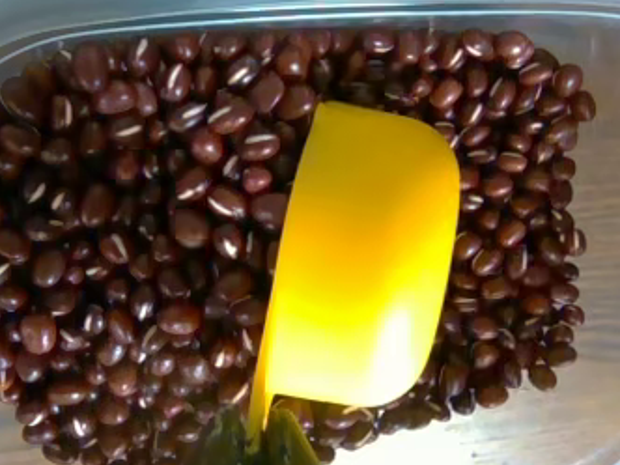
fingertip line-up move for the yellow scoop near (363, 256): right: 17 millimeters; up: 23 millimeters
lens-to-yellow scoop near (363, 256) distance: 101 millimeters
